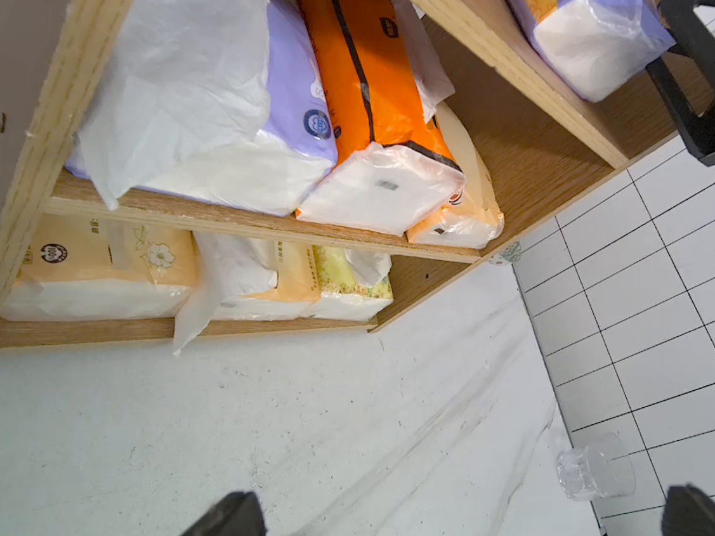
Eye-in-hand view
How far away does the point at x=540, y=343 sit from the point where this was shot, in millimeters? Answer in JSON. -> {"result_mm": 816}
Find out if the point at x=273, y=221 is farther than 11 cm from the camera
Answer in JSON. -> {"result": true}
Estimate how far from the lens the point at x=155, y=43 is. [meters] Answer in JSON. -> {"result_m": 0.159}
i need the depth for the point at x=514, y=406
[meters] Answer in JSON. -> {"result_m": 0.627}
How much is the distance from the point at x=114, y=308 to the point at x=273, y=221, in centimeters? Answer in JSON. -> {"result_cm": 13.2}
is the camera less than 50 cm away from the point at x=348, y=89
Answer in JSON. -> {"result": true}
